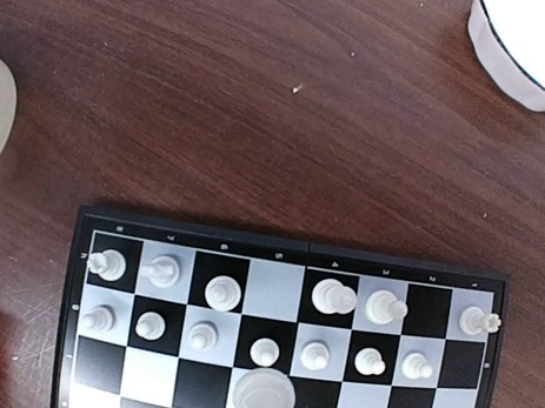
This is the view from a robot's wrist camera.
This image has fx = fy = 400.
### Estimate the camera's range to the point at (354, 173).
10 in

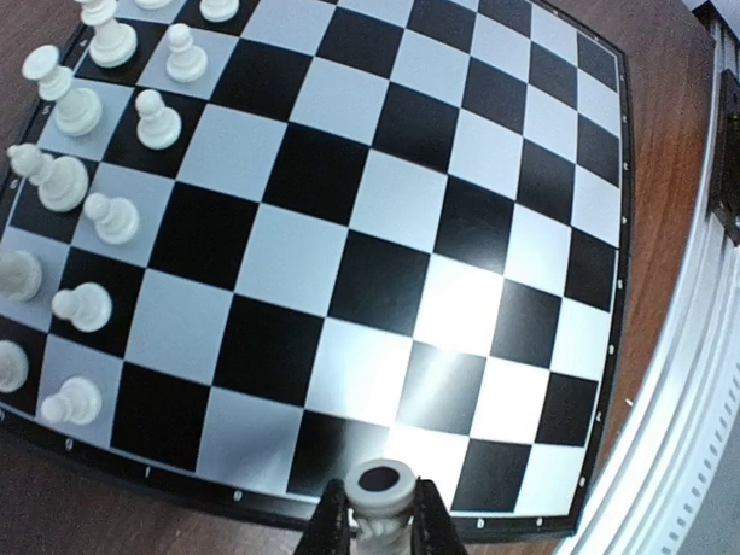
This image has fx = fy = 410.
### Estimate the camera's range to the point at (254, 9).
6 in

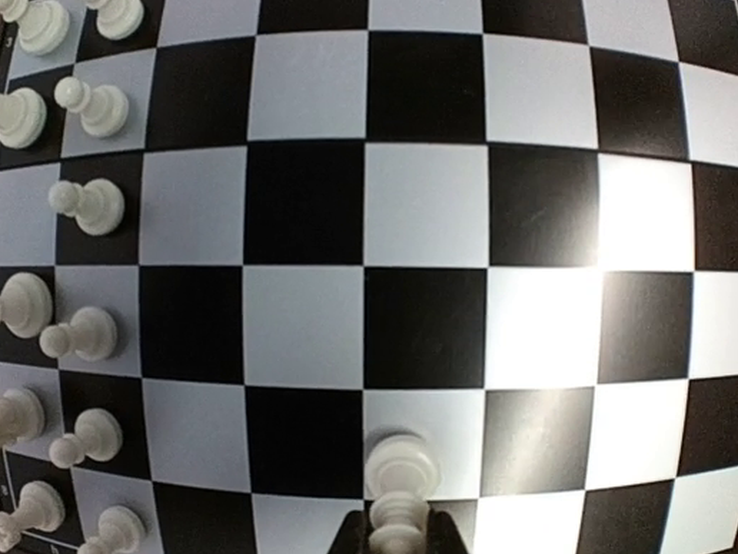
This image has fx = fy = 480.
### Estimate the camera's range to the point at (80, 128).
5 in

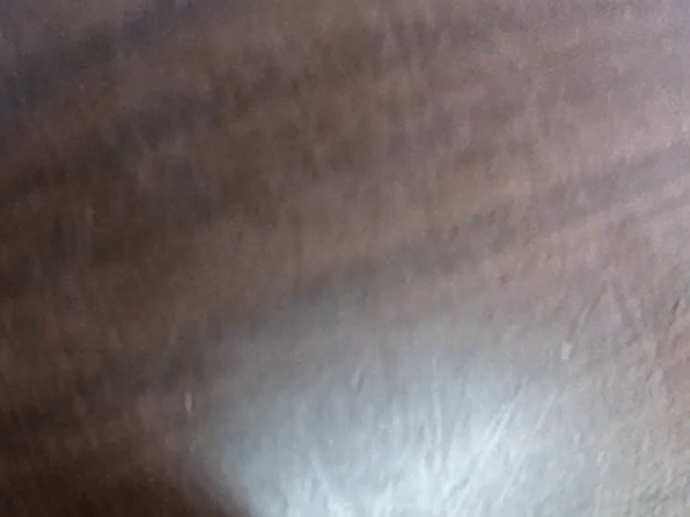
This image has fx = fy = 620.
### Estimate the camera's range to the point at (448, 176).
4 in

